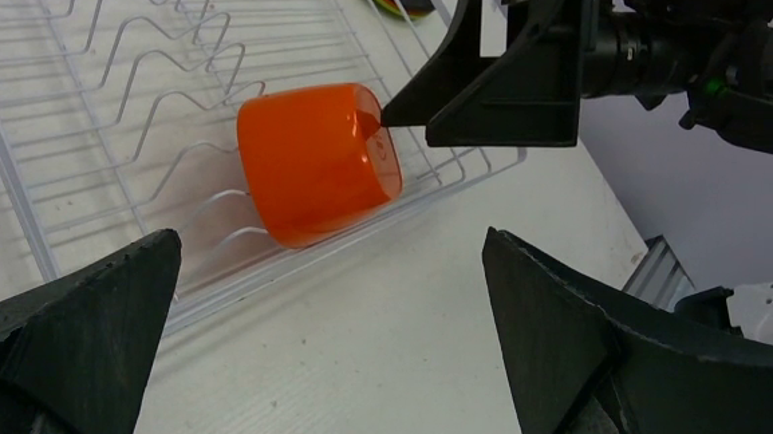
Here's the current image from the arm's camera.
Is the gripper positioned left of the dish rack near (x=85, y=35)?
no
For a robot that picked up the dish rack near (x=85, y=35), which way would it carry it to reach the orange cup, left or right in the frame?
right
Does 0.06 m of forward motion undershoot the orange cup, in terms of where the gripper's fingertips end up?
yes
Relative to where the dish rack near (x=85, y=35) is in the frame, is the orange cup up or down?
down
